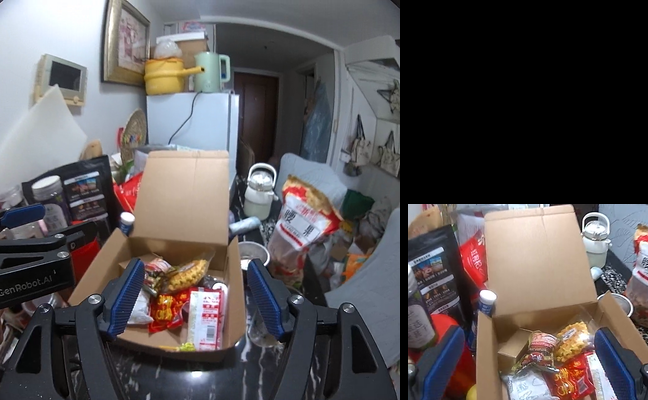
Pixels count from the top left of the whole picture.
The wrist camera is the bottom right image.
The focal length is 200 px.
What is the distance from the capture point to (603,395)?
0.311 m

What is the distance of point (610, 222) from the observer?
0.812 m

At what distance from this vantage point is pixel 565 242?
44.0 centimetres

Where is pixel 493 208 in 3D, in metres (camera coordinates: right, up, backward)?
(-0.099, 0.262, -0.508)

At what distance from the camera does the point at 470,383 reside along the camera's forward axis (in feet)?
1.107

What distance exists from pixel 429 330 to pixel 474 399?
149 millimetres

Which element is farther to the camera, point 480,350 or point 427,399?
point 480,350

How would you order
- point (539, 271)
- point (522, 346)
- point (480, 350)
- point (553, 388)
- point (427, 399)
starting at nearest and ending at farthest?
point (427, 399)
point (480, 350)
point (553, 388)
point (522, 346)
point (539, 271)

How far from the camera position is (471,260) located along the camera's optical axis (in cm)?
50.9

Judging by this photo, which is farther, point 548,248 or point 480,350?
point 548,248

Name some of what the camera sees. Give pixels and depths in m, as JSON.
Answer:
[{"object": "white packet", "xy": [528, 392], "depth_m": 0.320}, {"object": "yellow waffle snack bag", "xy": [571, 341], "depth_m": 0.369}, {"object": "black bag", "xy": [431, 269], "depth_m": 0.315}, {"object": "open cardboard box", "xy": [538, 278], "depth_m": 0.420}, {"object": "red packet", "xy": [568, 382], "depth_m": 0.342}, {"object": "red container", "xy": [460, 372], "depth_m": 0.307}]

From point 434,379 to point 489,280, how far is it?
343mm

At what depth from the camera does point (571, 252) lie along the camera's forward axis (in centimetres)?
43.6

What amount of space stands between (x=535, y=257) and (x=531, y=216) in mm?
112

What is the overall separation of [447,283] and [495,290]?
0.342 feet

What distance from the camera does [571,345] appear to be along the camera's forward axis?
363 millimetres

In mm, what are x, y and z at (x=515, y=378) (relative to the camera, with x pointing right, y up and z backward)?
(-22, -141, -344)

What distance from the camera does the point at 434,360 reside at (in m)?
0.086
